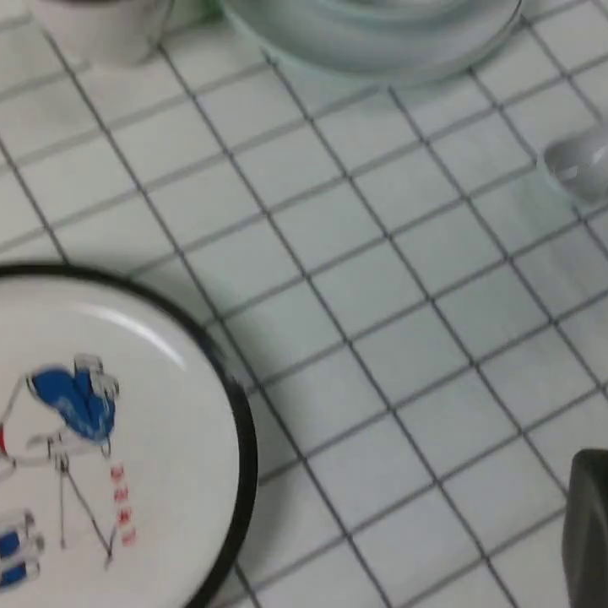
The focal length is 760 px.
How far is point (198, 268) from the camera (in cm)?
36.5
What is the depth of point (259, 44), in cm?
39.0
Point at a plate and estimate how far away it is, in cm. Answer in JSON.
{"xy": [413, 51], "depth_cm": 40.7}
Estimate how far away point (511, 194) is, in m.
0.400
